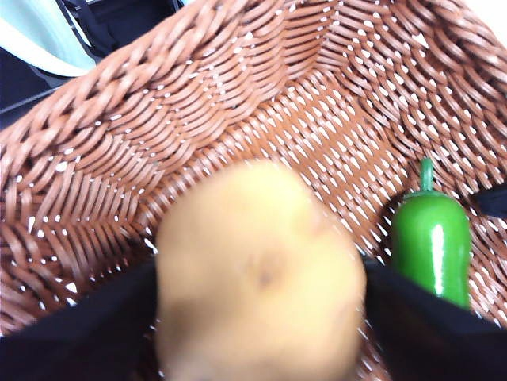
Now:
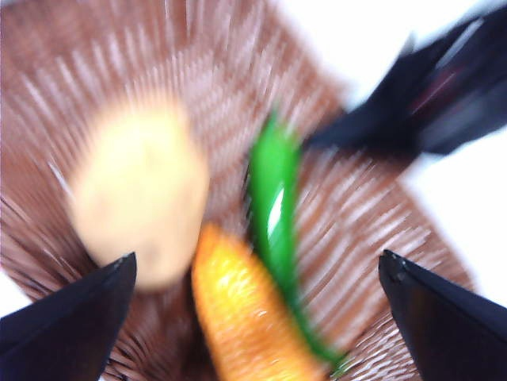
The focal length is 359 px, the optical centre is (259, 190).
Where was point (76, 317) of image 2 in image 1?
on the gripper
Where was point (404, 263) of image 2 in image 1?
on the gripper
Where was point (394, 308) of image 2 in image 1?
on the gripper
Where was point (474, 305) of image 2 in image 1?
on the gripper
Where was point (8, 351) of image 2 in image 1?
on the gripper
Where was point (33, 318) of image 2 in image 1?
on the gripper
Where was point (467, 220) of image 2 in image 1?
out of view
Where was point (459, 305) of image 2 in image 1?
on the gripper
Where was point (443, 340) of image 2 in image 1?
on the gripper
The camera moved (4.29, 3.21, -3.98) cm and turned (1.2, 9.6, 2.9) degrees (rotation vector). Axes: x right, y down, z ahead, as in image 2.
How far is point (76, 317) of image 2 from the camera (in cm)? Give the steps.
Match in image 1: it moves with the camera, so can't triangulate
Estimated depth ≈ 8.9 cm
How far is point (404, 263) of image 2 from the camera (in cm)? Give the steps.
Match in image 1: it moves with the camera, so can't triangulate
Estimated depth ≈ 11.2 cm
